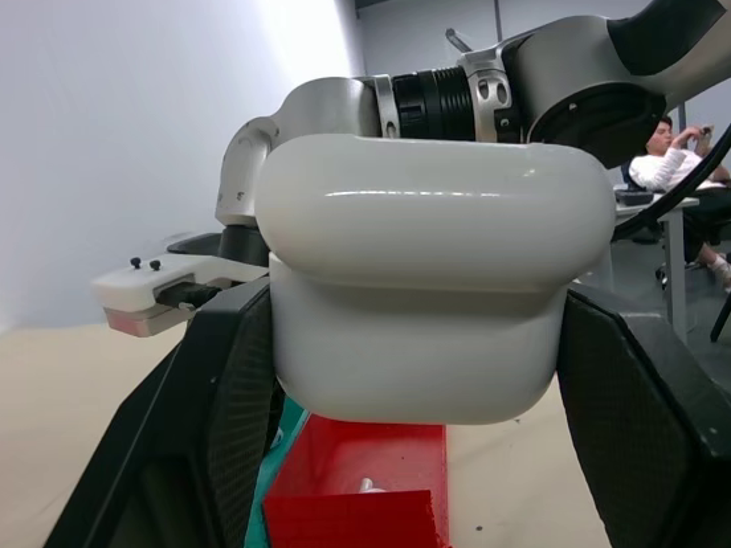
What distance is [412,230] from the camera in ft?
0.238

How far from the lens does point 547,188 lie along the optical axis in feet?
0.240

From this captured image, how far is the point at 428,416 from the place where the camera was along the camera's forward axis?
89 mm

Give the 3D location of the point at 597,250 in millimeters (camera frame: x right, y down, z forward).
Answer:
(33, -3, 75)

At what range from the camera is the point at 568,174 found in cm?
7.5

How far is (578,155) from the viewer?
7.8 centimetres

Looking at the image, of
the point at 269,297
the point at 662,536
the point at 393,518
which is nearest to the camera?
the point at 662,536

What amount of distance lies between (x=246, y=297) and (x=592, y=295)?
0.186 feet

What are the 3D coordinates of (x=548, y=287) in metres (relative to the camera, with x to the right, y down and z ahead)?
(0.027, 0.002, 0.078)

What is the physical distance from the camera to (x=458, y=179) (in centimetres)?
7.4

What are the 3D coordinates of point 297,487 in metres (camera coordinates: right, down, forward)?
(-0.035, 0.109, 0.269)

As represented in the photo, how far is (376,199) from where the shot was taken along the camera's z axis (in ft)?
0.238

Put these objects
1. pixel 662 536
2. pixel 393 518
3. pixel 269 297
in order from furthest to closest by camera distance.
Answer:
pixel 393 518
pixel 269 297
pixel 662 536

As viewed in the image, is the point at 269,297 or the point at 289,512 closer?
the point at 269,297

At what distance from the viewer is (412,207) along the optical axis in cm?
7.2

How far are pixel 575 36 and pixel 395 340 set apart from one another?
24.1 cm

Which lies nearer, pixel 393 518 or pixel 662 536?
pixel 662 536

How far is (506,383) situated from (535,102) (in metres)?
0.213

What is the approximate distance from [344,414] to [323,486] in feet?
0.755

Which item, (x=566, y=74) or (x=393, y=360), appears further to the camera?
(x=566, y=74)

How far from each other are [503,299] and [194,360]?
0.047 metres

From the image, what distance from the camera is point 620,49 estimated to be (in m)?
0.253

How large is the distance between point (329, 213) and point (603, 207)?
3.9 centimetres
